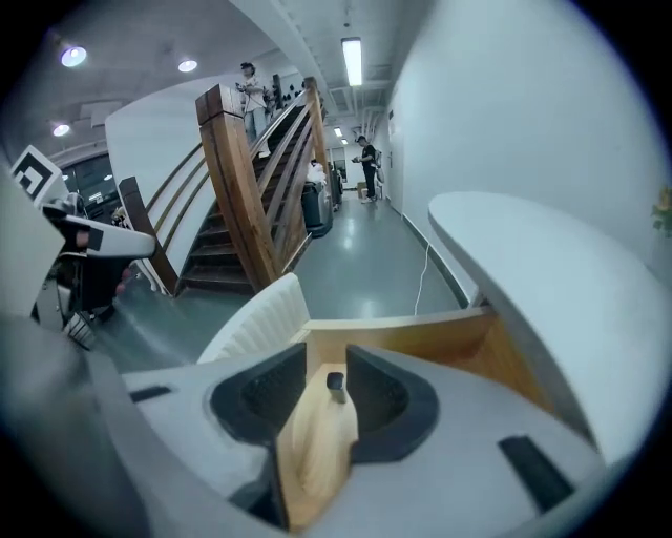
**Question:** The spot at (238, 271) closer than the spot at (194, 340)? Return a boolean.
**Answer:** False

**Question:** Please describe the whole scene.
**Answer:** A wide fisheye view shows an indoor space with a grey-green floor, white walls and ceiling lights. A dark wooden staircase with thick posts and railings rises on the left, with one person standing on it and another standing farther down the hallway. A pale rounded surface and light wood panels are close to the gripper in the foreground.

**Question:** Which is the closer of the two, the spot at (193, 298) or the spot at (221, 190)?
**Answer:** The spot at (221, 190)

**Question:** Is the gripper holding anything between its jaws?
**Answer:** No, nothing is gripped.

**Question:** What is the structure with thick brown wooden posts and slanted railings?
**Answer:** A staircase

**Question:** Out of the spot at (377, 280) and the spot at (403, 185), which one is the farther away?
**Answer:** The spot at (403, 185)

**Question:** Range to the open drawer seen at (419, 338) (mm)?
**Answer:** 177 millimeters

